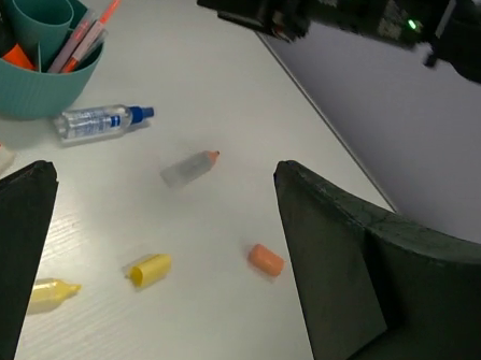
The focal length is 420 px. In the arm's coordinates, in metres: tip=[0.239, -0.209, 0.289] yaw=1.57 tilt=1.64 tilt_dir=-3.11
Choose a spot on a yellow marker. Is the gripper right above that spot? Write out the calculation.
Yellow marker: pixel (150, 271)
Going straight down, the gripper lands at: (11, 358)
Error right in the image ≈ 0.108 m
Error up in the image ≈ 0.087 m
Image right, in the arm's axes = (cos(yaw), sin(yaw)) = (cos(1.57), sin(1.57)) = (0.001, 1.000)
Image up, in the arm's axes = (-sin(yaw), cos(yaw)) = (-1.000, 0.001)
Move = error right × image right + error up × image up = 0.108 × (0.001, 1.000) + 0.087 × (-1.000, 0.001) = (-0.087, 0.108) m
Goal = tip + move = (0.239, -0.209) + (-0.087, 0.108) = (0.152, -0.101) m
Distance to move = √((-0.087)² + 0.108²) = 0.139 m
Lined up (within 0.02 m)? 0.139 ≥ 0.02, so no
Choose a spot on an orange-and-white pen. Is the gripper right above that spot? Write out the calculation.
Orange-and-white pen: pixel (97, 29)
Going straight down, the gripper lands at: (11, 358)
Error right in the image ≈ -0.009 m, ignoring height (the point only appears right of the landing spot because of the viewpoint)
Error up in the image ≈ 0.294 m
Image right, in the arm's axes = (cos(yaw), sin(yaw)) = (cos(1.57), sin(1.57)) = (0.001, 1.000)
Image up, in the arm's axes = (-sin(yaw), cos(yaw)) = (-1.000, 0.001)
Move = error right × image right + error up × image up = -0.009 × (0.001, 1.000) + 0.294 × (-1.000, 0.001) = (-0.294, -0.009) m
Goal = tip + move = (0.239, -0.209) + (-0.294, -0.009) = (-0.055, -0.218) m
Distance to move = √((-0.294)² + (-0.009)²) = 0.294 m
Lined up (within 0.02 m)? 0.294 ≥ 0.02, so no
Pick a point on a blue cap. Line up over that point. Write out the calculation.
Blue cap: pixel (140, 113)
Going straight down, the gripper lands at: (11, 358)
Error right in the image ≈ 0.081 m
Error up in the image ≈ 0.284 m
Image right, in the arm's axes = (cos(yaw), sin(yaw)) = (cos(1.57), sin(1.57)) = (0.001, 1.000)
Image up, in the arm's axes = (-sin(yaw), cos(yaw)) = (-1.000, 0.001)
Move = error right × image right + error up × image up = 0.081 × (0.001, 1.000) + 0.284 × (-1.000, 0.001) = (-0.284, 0.081) m
Goal = tip + move = (0.239, -0.209) + (-0.284, 0.081) = (-0.045, -0.128) m
Distance to move = √((-0.284)² + 0.081²) = 0.295 m
Lined up to begin with (within 0.02 m)? 0.295 ≥ 0.02, so no
